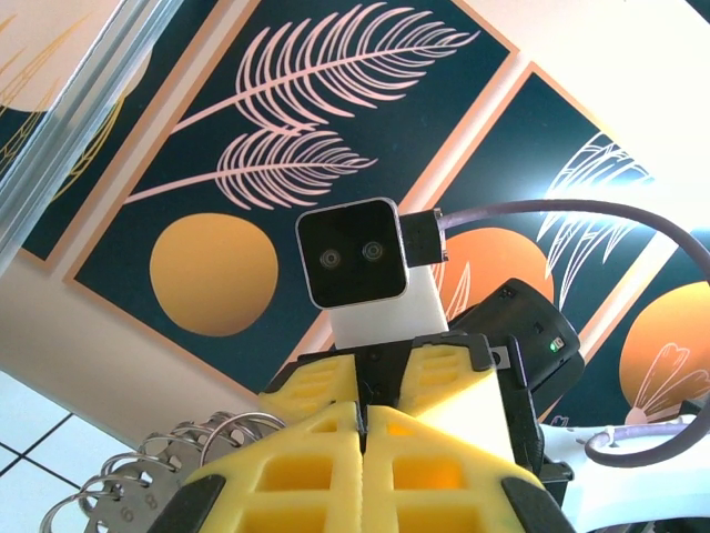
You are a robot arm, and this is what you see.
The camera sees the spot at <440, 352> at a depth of 14.6 cm.
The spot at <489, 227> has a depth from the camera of 64.2 cm.
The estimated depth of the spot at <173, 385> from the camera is 63.0 cm.
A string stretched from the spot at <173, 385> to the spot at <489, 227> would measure 51.4 cm.
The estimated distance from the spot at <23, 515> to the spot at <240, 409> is 28.2 cm.
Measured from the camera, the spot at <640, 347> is 69.2 cm away.
